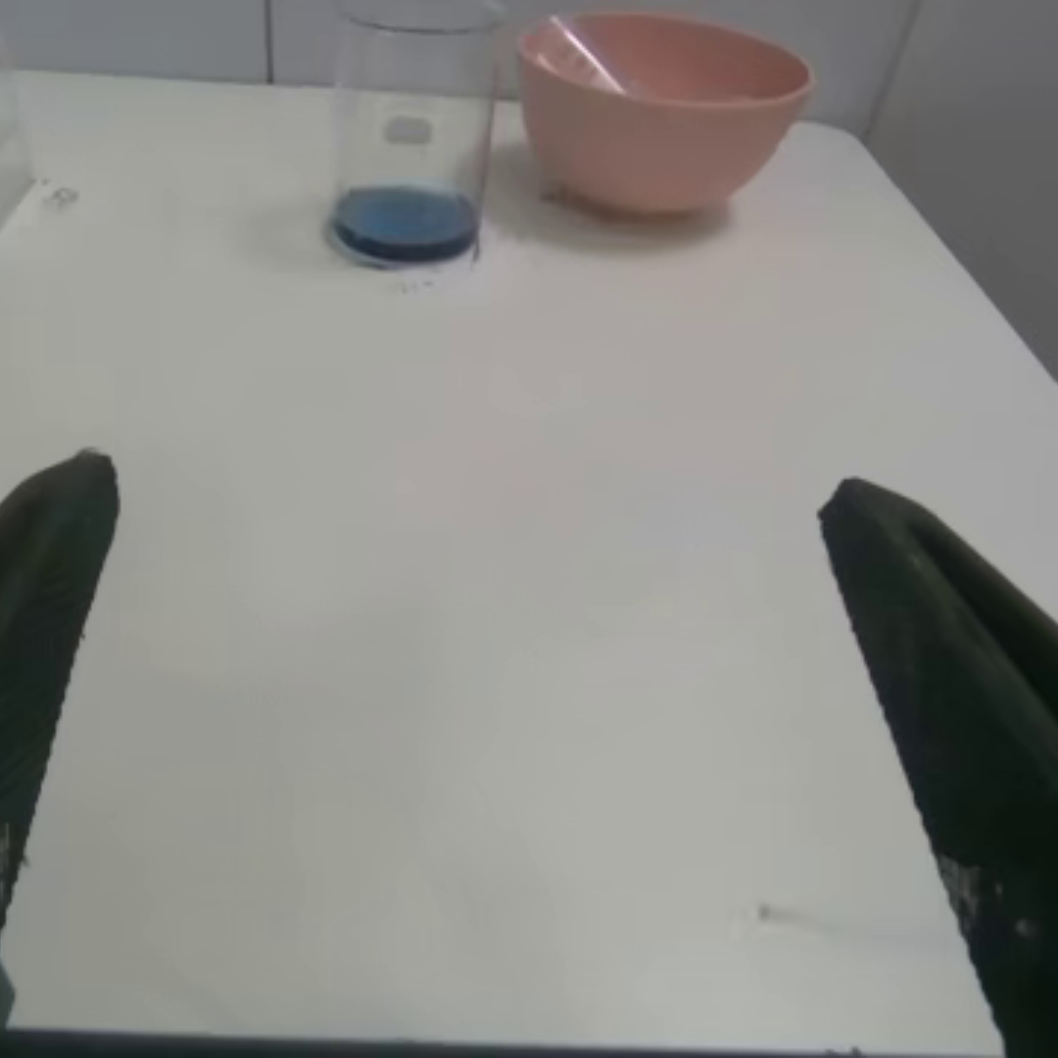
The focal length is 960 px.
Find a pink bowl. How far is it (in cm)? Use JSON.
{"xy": [653, 151], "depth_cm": 44.6}
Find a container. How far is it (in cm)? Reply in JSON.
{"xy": [412, 42], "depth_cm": 38.9}
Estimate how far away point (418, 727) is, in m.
0.261
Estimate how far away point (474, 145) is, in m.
0.432
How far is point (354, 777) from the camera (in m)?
0.248
